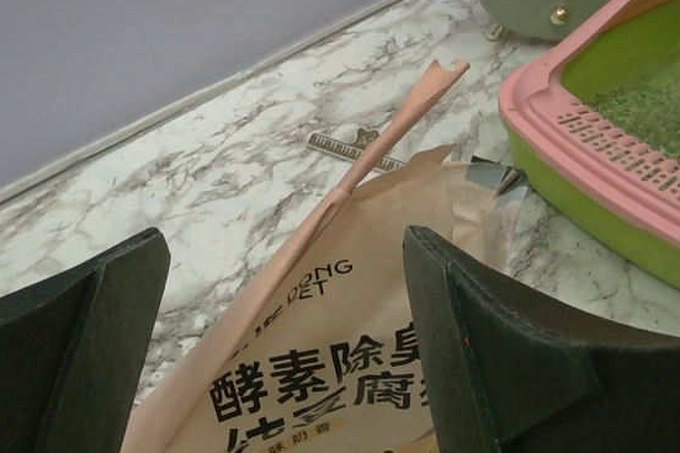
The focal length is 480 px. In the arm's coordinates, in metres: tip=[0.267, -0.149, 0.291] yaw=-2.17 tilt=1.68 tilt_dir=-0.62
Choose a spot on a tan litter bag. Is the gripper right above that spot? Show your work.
Tan litter bag: pixel (304, 377)
Going straight down, the gripper lands at: (317, 345)
Error right in the image ≈ -0.007 m
Error up in the image ≈ -0.007 m
Image right, in the arm's axes = (cos(yaw), sin(yaw)) = (cos(-2.17), sin(-2.17)) = (-0.564, -0.826)
Image up, in the arm's axes = (-sin(yaw), cos(yaw)) = (0.826, -0.564)
Move = error right · image right + error up · image up = -0.007 · (-0.564, -0.826) + (-0.007) · (0.826, -0.564) = (-0.002, 0.010) m
Goal = tip + move = (0.267, -0.149) + (-0.002, 0.010) = (0.265, -0.139) m
Length of the move = √((-0.002)² + 0.010²) = 0.010 m
Lined up (within 0.02 m)? 0.010 < 0.02, so yes
